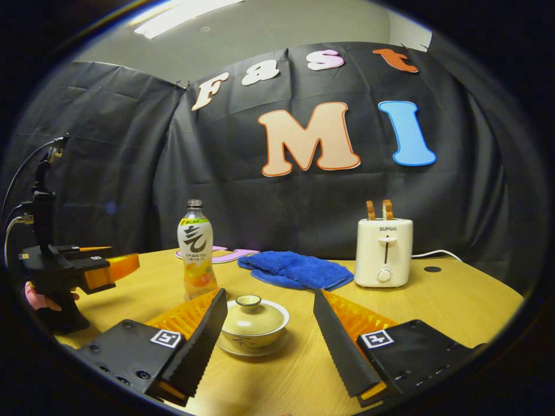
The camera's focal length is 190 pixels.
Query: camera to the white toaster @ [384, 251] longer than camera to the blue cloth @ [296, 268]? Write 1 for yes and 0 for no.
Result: 0
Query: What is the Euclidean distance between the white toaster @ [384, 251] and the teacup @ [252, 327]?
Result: 12.4 inches
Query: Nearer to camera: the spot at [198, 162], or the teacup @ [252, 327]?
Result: The teacup @ [252, 327]
